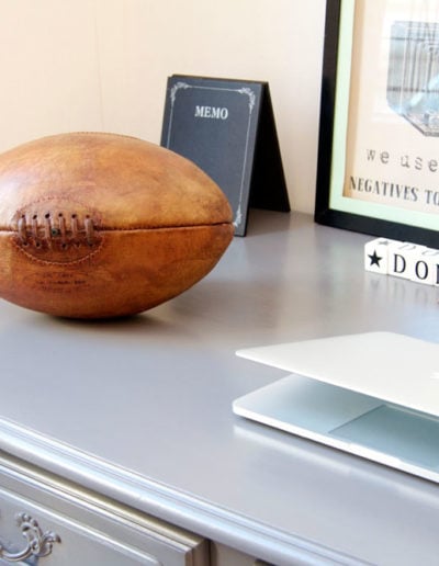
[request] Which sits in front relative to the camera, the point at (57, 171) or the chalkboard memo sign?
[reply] The point at (57, 171) is closest.
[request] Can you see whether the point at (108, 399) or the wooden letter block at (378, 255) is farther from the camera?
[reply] The wooden letter block at (378, 255) sits farther back.
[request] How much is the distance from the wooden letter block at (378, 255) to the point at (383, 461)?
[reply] It comes to 0.47 metres.
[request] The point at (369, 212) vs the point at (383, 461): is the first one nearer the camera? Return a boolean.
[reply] false
